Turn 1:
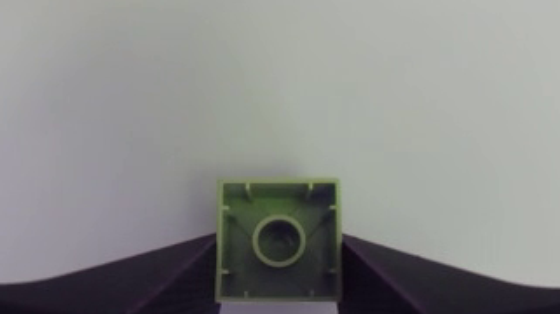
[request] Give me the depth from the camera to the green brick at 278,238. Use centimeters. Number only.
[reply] 10.5
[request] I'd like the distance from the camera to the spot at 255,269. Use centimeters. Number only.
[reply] 10.2
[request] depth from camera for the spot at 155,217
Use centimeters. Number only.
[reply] 13.0
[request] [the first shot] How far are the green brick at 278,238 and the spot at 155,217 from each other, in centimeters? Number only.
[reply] 4.9
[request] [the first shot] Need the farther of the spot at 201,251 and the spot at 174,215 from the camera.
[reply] spot at 174,215
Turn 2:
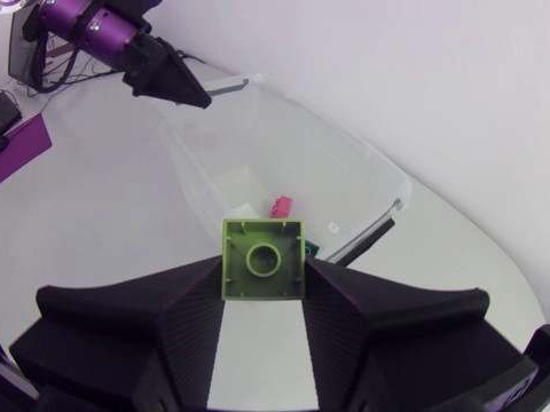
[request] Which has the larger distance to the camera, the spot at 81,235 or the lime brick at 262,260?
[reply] spot at 81,235
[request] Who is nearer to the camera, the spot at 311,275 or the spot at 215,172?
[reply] spot at 311,275
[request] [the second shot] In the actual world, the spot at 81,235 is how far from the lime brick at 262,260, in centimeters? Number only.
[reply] 38.1
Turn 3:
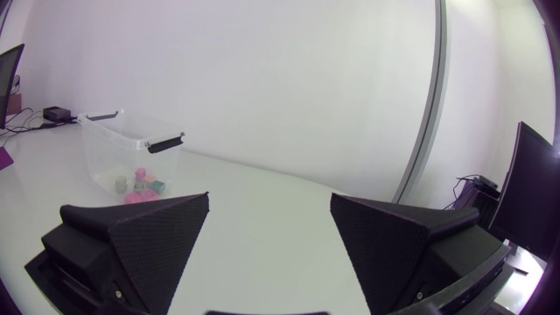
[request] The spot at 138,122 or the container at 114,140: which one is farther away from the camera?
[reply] spot at 138,122
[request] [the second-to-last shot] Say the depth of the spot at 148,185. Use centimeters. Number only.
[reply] 41.8
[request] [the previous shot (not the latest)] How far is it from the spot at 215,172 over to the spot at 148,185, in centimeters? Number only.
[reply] 12.4
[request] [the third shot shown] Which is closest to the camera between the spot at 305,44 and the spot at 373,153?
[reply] spot at 305,44
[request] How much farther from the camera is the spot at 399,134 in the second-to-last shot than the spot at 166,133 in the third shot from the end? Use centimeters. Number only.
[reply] 38.5
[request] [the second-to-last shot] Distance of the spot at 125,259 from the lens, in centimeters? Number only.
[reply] 32.9
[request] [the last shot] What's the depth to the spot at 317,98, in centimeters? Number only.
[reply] 73.7
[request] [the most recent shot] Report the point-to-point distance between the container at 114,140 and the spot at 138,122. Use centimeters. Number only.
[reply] 21.3
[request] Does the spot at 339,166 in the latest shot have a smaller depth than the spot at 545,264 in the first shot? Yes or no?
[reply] no
